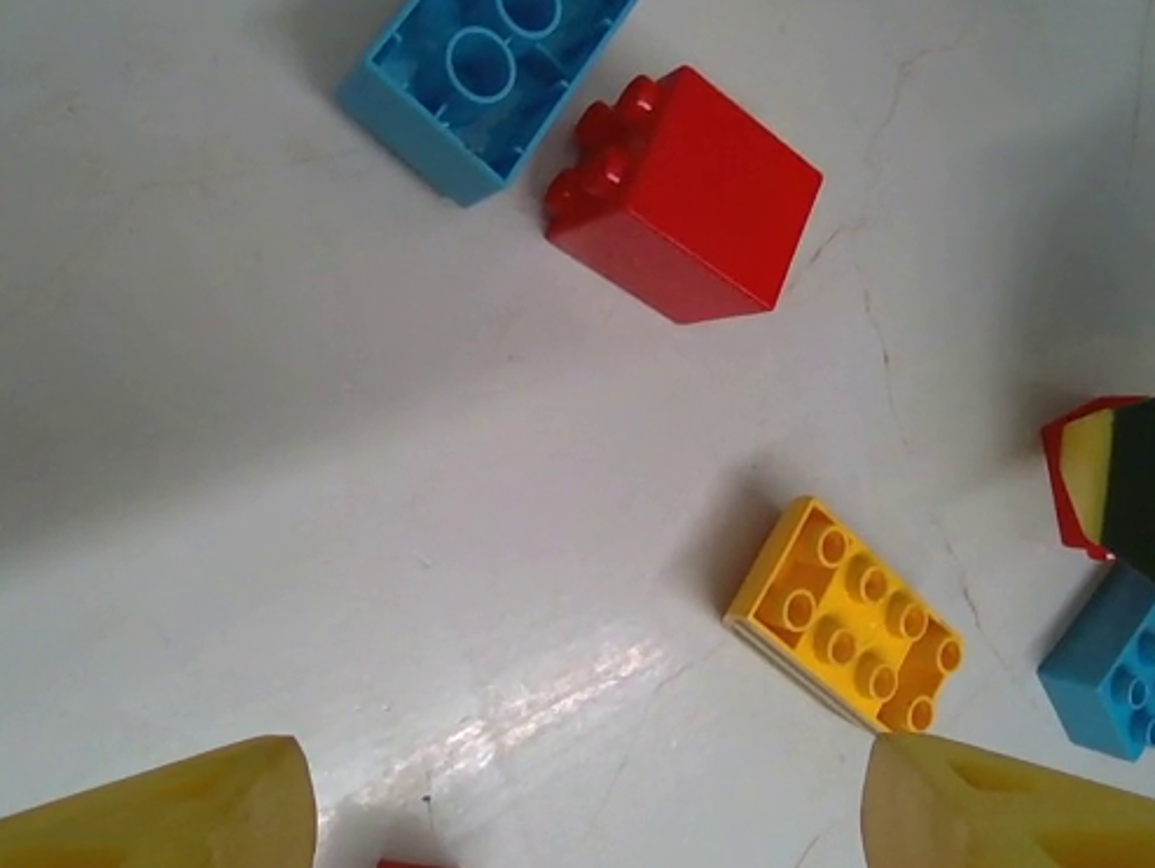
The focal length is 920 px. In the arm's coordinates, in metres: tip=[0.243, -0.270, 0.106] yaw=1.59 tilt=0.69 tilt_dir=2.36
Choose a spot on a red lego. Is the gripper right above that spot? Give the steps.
Red lego: at (688, 207)
Where the gripper would land: (340, 637)
Offset right in the image ≈ 0.056 m
Offset up in the image ≈ 0.079 m
Image right, in the arm's axes = (cos(yaw), sin(yaw)) = (cos(1.59), sin(1.59)) = (-0.019, 1.000)
Image up, in the arm's axes = (-sin(yaw), cos(yaw)) = (-1.000, -0.019)
Move = offset right × image right + offset up × image up = 0.056 × (-0.019, 1.000) + 0.079 × (-1.000, -0.019) = (-0.080, 0.054) m
Target = tip + move = (0.243, -0.270) + (-0.080, 0.054) = (0.163, -0.216) m
Length of the move = √((-0.080)² + 0.054²) = 0.097 m
Lined up (within 0.02 m)? 0.097 ≥ 0.02, so no
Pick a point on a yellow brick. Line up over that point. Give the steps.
Yellow brick: at (821, 607)
Where the gripper would land: (340, 637)
Offset right in the image ≈ 0.102 m
Offset up in the image ≈ -0.001 m
Image right, in the arm's axes = (cos(yaw), sin(yaw)) = (cos(1.59), sin(1.59)) = (-0.019, 1.000)
Image up, in the arm's axes = (-sin(yaw), cos(yaw)) = (-1.000, -0.019)
Move = offset right × image right + offset up × image up = 0.102 × (-0.019, 1.000) + (-0.001) × (-1.000, -0.019) = (-0.001, 0.102) m
Target = tip + move = (0.243, -0.270) + (-0.001, 0.102) = (0.242, -0.168) m
Length of the move = √((-0.001)² + 0.102²) = 0.102 m
Lined up before moving (within 0.02 m)? 0.102 ≥ 0.02, so no
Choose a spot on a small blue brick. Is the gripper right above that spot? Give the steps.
Small blue brick: at (480, 62)
Where the gripper would land: (340, 637)
Offset right in the image ≈ 0.020 m
Offset up in the image ≈ 0.104 m
Image right, in the arm's axes = (cos(yaw), sin(yaw)) = (cos(1.59), sin(1.59)) = (-0.019, 1.000)
Image up, in the arm's axes = (-sin(yaw), cos(yaw)) = (-1.000, -0.019)
Move = offset right × image right + offset up × image up = 0.020 × (-0.019, 1.000) + 0.104 × (-1.000, -0.019) = (-0.104, 0.018) m
Target = tip + move = (0.243, -0.270) + (-0.104, 0.018) = (0.139, -0.252) m
Length of the move = √((-0.104)² + 0.018²) = 0.106 m
Lined up (within 0.02 m)? 0.106 ≥ 0.02, so no
